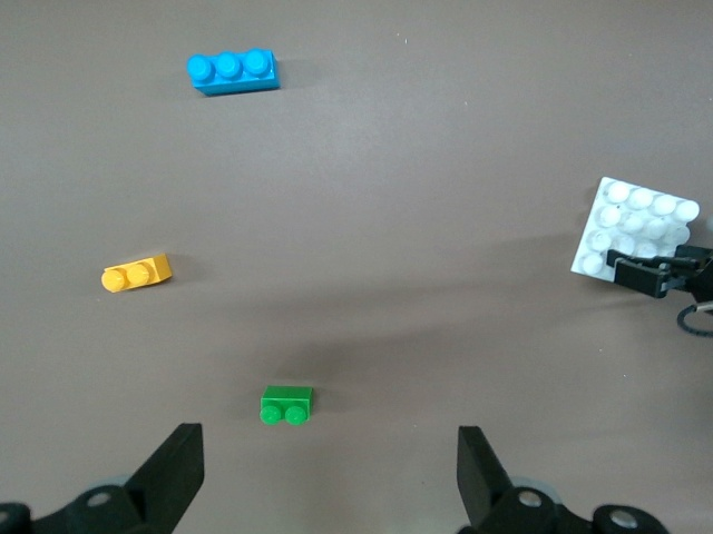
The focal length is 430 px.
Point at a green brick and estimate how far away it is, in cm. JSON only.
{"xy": [287, 403], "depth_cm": 55.6}
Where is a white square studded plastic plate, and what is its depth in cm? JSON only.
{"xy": [640, 221], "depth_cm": 54.4}
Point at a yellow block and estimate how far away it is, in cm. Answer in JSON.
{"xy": [147, 272], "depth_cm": 51.6}
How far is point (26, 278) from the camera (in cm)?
56.0
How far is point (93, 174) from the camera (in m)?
0.538
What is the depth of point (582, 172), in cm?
55.2
